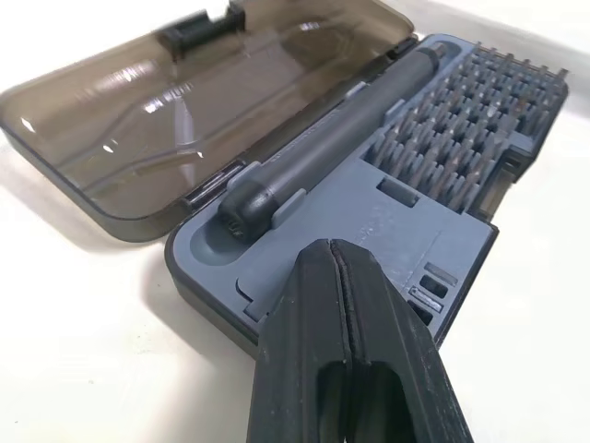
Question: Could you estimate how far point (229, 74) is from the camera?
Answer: 18.0 cm

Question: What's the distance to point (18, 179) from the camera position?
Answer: 13.3 cm

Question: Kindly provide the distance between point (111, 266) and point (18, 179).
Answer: 5.5 cm

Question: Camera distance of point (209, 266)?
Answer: 10.4 cm

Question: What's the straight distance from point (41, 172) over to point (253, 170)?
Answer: 8.1 cm

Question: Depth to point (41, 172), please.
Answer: 13.3 cm

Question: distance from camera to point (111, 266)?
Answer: 11.6 cm

